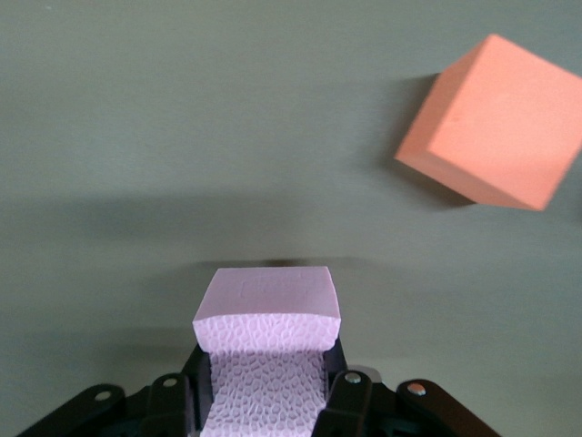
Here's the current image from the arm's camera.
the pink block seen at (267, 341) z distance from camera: 5.4in
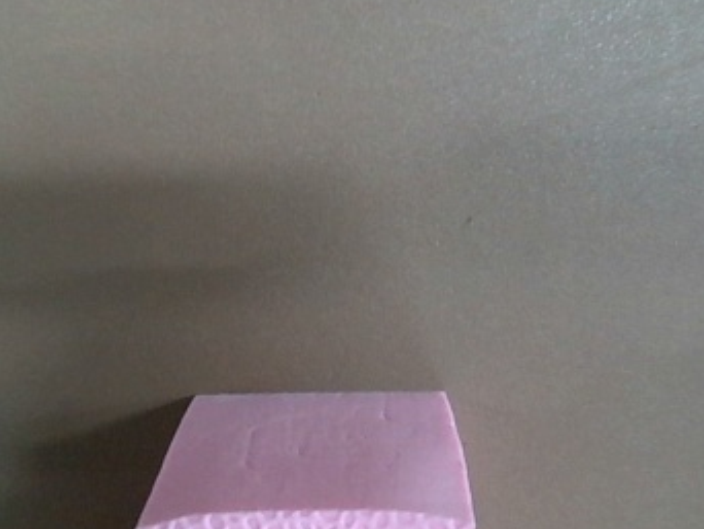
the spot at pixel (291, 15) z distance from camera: 6.9in
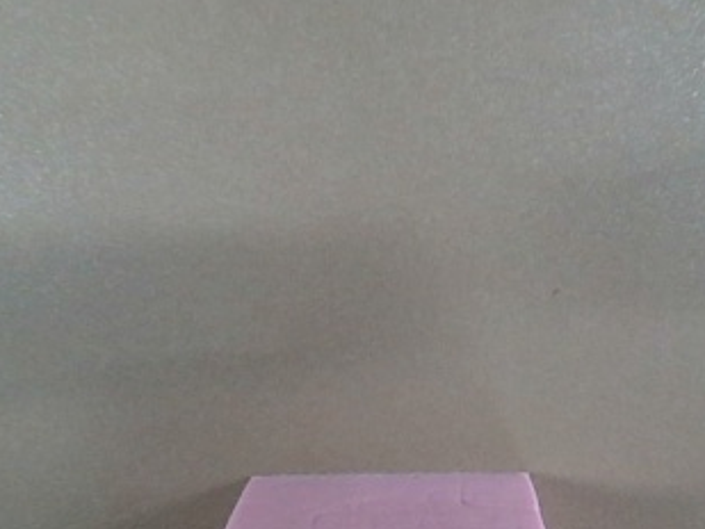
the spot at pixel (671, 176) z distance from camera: 7.0in
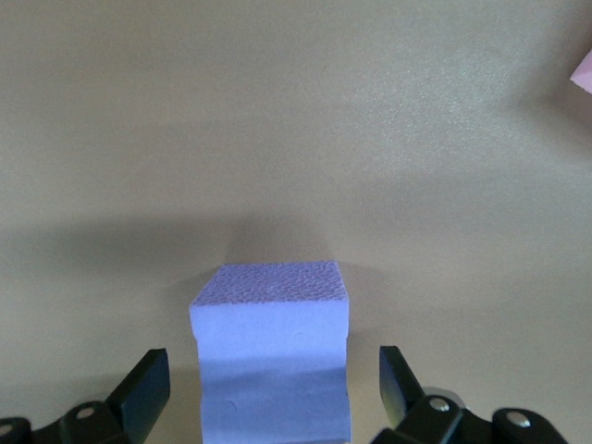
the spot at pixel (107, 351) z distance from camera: 7.9in
